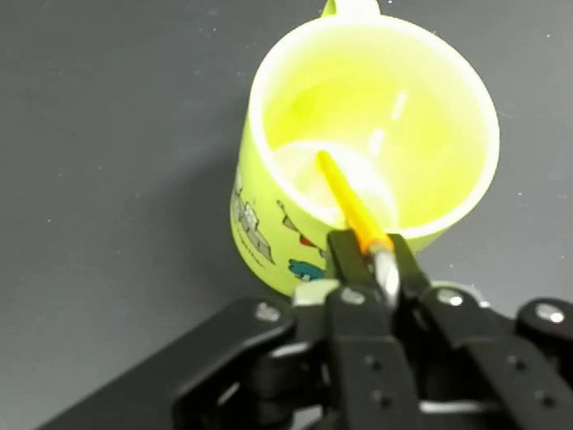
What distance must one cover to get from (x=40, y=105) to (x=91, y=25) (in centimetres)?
5.4

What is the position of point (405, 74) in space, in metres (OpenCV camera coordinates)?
(0.044, -0.053, 0.229)

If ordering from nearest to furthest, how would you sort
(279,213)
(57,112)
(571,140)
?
(279,213) < (57,112) < (571,140)

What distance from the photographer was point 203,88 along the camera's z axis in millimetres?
312

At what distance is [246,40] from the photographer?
12.84 inches

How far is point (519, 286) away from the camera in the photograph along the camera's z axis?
0.979 ft

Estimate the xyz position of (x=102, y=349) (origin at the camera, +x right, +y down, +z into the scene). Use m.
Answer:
(-0.079, 0.058, 0.259)

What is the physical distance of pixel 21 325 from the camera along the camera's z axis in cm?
25.7

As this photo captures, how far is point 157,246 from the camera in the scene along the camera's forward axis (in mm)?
278

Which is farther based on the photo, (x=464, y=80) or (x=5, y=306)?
(x=5, y=306)

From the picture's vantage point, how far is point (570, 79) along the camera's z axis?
13.77 inches

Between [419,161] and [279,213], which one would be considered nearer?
[279,213]

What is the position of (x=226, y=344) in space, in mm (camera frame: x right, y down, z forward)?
(-11, 23, 110)

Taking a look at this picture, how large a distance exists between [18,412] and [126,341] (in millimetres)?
51

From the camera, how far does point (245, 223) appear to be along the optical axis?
24.1 centimetres

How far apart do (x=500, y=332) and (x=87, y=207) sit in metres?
0.21

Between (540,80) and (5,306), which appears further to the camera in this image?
(540,80)

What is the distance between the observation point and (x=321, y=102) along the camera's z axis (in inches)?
9.88

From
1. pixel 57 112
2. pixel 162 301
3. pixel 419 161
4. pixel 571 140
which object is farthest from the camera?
pixel 571 140

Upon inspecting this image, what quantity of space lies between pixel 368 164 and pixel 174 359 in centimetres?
18.1

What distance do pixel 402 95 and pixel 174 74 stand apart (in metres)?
0.13

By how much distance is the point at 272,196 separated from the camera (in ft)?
0.65
